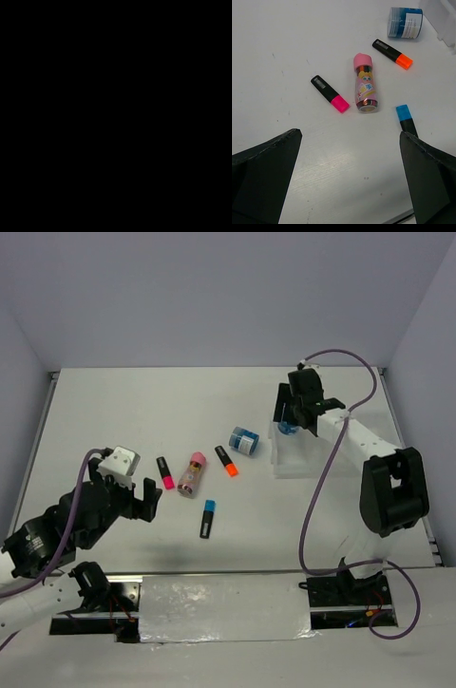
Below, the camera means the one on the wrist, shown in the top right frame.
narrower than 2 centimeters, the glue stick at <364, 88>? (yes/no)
no

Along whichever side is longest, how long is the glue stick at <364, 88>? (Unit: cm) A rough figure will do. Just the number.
13

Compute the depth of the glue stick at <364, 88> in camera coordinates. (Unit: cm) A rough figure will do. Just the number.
37

